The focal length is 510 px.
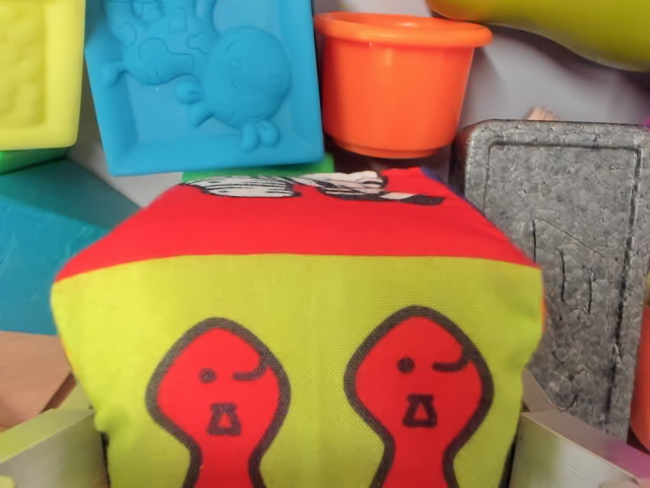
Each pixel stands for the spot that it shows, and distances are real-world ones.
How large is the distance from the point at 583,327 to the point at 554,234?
1.07 inches

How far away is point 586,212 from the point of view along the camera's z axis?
0.456ft

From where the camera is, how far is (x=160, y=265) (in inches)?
2.98

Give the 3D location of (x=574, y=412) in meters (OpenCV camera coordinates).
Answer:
(0.068, 0.047, 0.145)

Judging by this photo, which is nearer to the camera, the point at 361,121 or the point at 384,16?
the point at 361,121

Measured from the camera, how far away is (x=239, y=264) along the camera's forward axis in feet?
0.249

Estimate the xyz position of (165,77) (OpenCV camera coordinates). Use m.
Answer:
(-0.041, -0.041, 0.127)

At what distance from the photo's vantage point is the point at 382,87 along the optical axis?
138 mm

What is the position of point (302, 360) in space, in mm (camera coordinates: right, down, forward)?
(-4, 17, 77)

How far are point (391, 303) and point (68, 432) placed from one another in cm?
5.4

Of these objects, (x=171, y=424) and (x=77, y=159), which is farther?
(x=77, y=159)

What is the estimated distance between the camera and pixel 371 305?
7.6 cm

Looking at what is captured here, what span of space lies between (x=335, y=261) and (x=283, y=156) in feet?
0.202

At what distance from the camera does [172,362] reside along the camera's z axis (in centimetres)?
7.6

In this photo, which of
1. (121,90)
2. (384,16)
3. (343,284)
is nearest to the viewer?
(343,284)

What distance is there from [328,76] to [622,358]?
0.113 meters

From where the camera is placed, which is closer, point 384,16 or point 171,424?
point 171,424

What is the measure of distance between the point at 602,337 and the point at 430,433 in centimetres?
8.6

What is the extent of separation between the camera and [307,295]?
7.6 centimetres

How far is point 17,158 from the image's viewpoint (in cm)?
15.1

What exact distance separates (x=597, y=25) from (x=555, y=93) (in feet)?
0.139

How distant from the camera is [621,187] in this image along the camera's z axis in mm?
137

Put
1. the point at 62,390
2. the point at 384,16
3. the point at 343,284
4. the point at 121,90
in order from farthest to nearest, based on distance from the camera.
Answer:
the point at 62,390, the point at 384,16, the point at 121,90, the point at 343,284
